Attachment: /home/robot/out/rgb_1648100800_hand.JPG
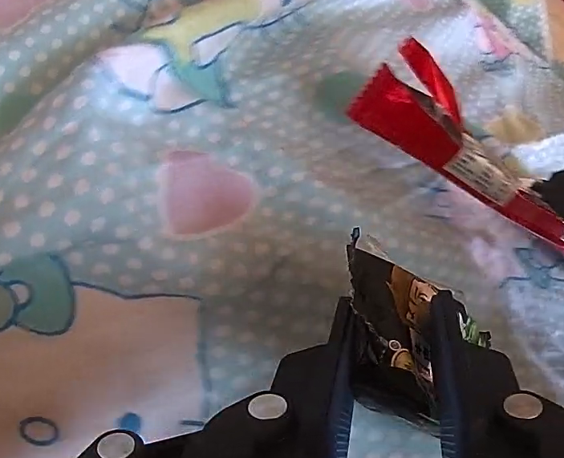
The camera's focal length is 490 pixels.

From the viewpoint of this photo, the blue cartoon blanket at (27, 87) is 12.7 cm away.
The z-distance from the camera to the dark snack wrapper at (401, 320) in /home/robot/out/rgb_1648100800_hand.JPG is 10.9 cm.
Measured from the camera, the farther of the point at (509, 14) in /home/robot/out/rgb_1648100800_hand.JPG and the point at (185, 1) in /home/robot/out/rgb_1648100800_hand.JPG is the point at (509, 14) in /home/robot/out/rgb_1648100800_hand.JPG.
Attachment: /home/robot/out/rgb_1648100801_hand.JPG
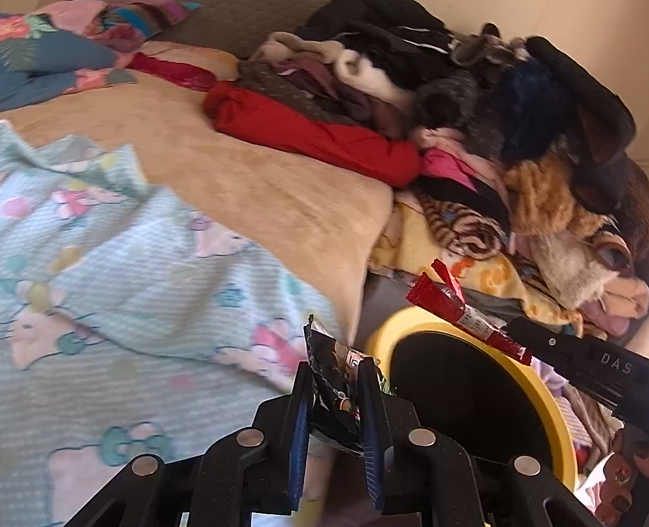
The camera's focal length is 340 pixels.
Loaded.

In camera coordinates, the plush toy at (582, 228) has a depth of 65.6 cm.
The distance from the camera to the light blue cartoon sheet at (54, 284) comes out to 20.8 cm.
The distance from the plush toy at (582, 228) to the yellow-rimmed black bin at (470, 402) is 58.4 cm.
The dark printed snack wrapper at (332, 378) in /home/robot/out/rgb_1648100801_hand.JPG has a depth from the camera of 11.1 cm.
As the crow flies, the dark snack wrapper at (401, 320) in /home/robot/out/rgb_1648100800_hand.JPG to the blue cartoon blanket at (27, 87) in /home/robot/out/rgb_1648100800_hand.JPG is 12.1 cm.
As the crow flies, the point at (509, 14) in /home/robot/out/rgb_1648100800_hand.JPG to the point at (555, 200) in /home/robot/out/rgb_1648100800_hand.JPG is 22.9 cm.
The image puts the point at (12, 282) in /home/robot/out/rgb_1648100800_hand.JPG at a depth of 10.6 cm.
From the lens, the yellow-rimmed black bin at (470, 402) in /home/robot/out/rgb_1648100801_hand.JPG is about 38.3 cm away.
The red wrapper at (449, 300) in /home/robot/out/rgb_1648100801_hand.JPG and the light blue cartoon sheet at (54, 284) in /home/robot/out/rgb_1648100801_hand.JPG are 29.4 cm apart.
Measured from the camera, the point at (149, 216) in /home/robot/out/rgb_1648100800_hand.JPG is 12.4 cm away.
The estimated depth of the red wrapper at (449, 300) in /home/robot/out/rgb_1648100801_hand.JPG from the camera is 20.9 cm.
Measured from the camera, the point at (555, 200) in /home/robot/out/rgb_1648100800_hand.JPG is 16.5 cm away.
